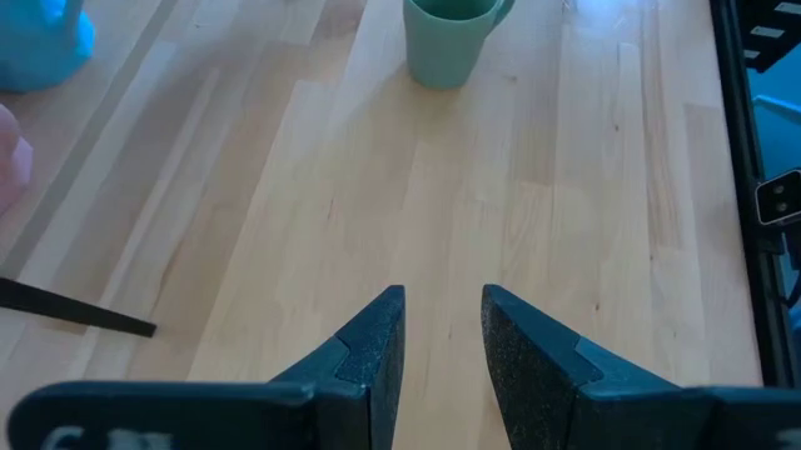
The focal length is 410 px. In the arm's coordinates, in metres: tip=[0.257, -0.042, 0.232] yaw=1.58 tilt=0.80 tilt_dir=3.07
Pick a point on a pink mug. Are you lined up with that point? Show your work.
Pink mug: at (15, 148)
Going straight down, the gripper lands at: (394, 381)
Error right in the picture ≈ -0.216 m
Error up in the picture ≈ 0.104 m
Picture right, in the arm's axes = (cos(yaw), sin(yaw)) = (cos(1.58), sin(1.58)) = (-0.009, 1.000)
Picture up, in the arm's axes = (-sin(yaw), cos(yaw)) = (-1.000, -0.009)
Move = error right × picture right + error up × picture up = -0.216 × (-0.009, 1.000) + 0.104 × (-1.000, -0.009) = (-0.102, -0.217) m
New position = tip + move = (0.257, -0.042) + (-0.102, -0.217) = (0.155, -0.259) m
Distance to move = √((-0.102)² + (-0.217)²) = 0.240 m
Lined up (within 0.02 m)? 0.240 ≥ 0.02, so no
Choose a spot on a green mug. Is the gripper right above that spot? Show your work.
Green mug: at (448, 24)
Going straight down, the gripper lands at: (394, 381)
Error right in the picture ≈ 0.039 m
Error up in the picture ≈ 0.283 m
Picture right, in the arm's axes = (cos(yaw), sin(yaw)) = (cos(1.58), sin(1.58)) = (-0.009, 1.000)
Picture up, in the arm's axes = (-sin(yaw), cos(yaw)) = (-1.000, -0.009)
Move = error right × picture right + error up × picture up = 0.039 × (-0.009, 1.000) + 0.283 × (-1.000, -0.009) = (-0.283, 0.036) m
New position = tip + move = (0.257, -0.042) + (-0.283, 0.036) = (-0.026, -0.006) m
Distance to move = √((-0.283)² + 0.036²) = 0.285 m
Lined up (within 0.02 m)? 0.285 ≥ 0.02, so no
